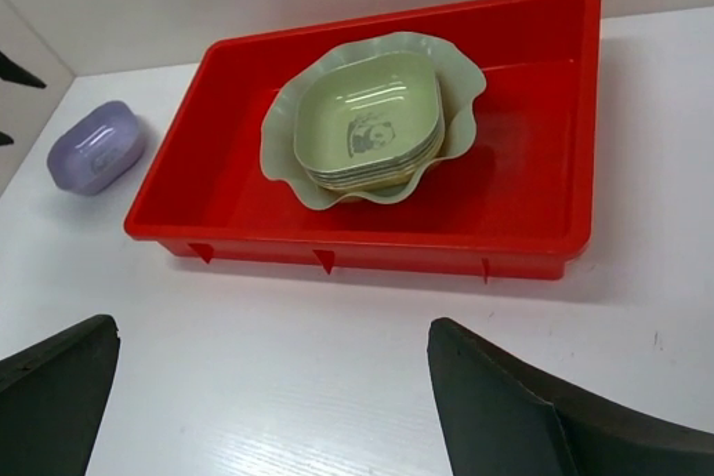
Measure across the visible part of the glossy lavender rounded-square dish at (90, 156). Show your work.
Actual span ≈ 14.8 cm
Edges: (56, 184), (137, 117)
Apparent span = √((137 - 56)² + (184 - 117)²) = 105 px
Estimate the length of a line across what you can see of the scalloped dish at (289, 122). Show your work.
Actual span ≈ 21.1 cm
Edges: (289, 184), (461, 52)
Apparent span = √((461 - 289)² + (184 - 52)²) = 217 px
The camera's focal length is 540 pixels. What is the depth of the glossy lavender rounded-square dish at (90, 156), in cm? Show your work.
Distance = focal length × actual span / apparent span = 540 × 14.8 / 105 = 76.1 cm
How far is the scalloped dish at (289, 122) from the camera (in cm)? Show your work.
Distance = focal length × actual span / apparent span = 540 × 21.1 / 217 = 52.5 cm
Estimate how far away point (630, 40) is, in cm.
53.5
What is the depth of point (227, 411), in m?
0.499
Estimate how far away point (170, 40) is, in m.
0.793
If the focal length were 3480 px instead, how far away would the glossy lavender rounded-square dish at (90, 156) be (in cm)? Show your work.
Distance = focal length × actual span / apparent span = 3480 × 14.8 / 105 = 490.5 cm
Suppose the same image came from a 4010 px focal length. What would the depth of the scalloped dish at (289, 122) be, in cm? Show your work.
Distance = focal length × actual span / apparent span = 4010 × 21.1 / 217 = 389.9 cm
